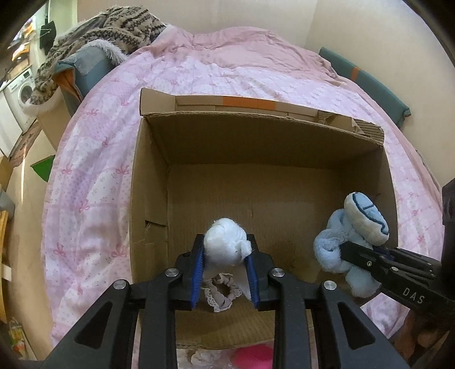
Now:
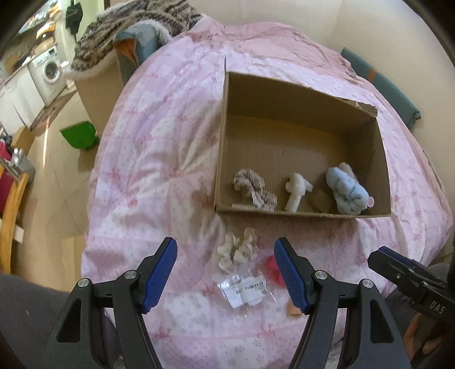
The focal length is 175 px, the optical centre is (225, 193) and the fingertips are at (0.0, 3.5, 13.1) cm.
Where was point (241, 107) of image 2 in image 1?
[182, 153]
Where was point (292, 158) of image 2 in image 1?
[265, 218]
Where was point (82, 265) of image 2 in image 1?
[53, 343]
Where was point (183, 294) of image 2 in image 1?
out of view
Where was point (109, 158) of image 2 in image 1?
[51, 232]
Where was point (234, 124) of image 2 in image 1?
[178, 180]
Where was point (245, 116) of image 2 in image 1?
[193, 164]
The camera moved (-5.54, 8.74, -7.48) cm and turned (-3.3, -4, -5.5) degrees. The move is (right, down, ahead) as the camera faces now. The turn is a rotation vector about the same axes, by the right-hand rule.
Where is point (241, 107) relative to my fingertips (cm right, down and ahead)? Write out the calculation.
Match in image 1: (182, 153)
Lens distortion: small
Corrected for the turn = (182, 153) rotated by (3.3, 4, 5.5) degrees = (199, 140)
Shift in x = 199 - 241 = -42 px
Pixels from centre = 199 - 225 = -26 px
Depth = (focal length * move right - pixels from centre * move ahead) / shift = (175 * (-5.54) - (-26) * (-7.48)) / (-42) = (-969.5 - 194.48) / (-42) = -1163.98 / (-42) = 27.7 cm
Right of the camera ≈ 2.7 cm
Down from the camera ≈ -14.9 cm
From the fingertips = (right, down, depth) - fingertips = (2.7, -14.9, 27.7) - (0.0, 3.5, 13.1) = (2.7, -18.4, 14.6) cm
Is that point where the fingertips would close? no
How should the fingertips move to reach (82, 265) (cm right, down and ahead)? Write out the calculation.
Match in image 1: (53, 343)
Lens distortion: too large to triangulate
Depth by eye ≈ 17.4 cm
Right of the camera ≈ -20.7 cm
Down from the camera ≈ 10.5 cm
From the fingertips = (right, down, depth) - fingertips = (-20.7, 10.5, 17.4) - (0.0, 3.5, 13.1) = (-20.7, 7.0, 4.3) cm
Is that point where the fingertips would close? no
